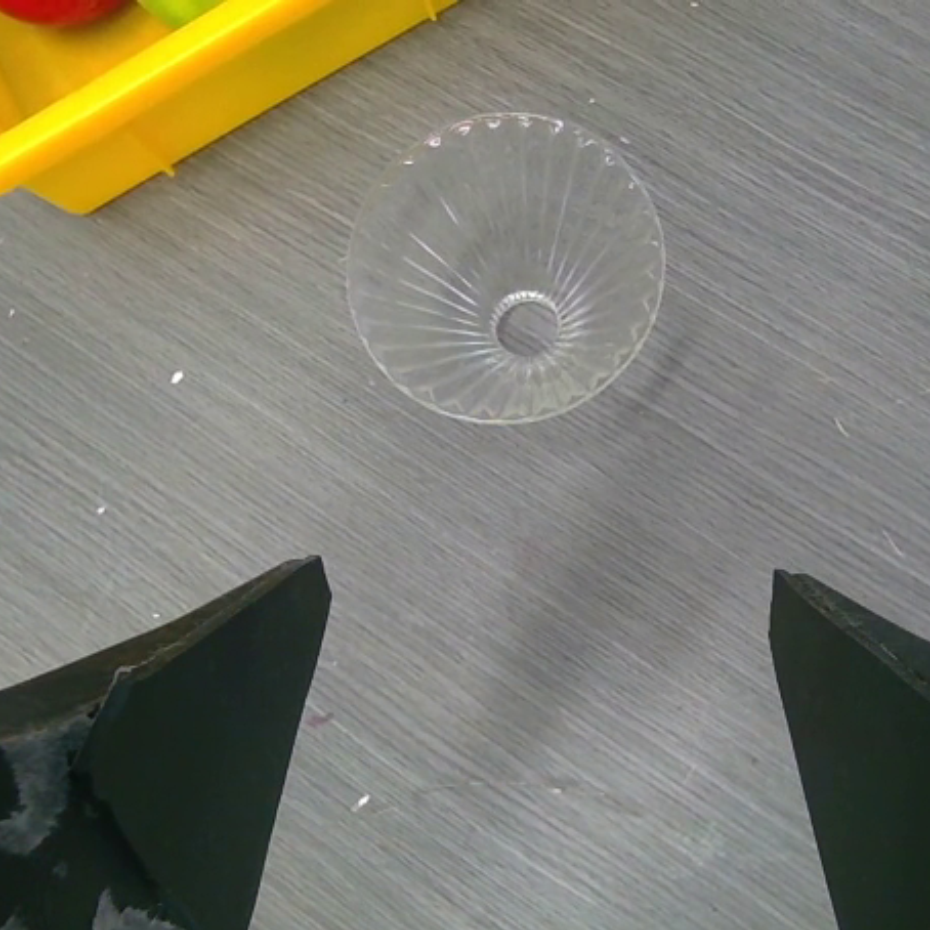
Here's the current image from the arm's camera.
Tell me which way, left or right, the TCP should go for the yellow tray at pixel column 70, row 113.

Left.

Would moving the gripper 12 inches in its pointing direction leave it still before the yellow tray at pixel column 70, row 113?

No.

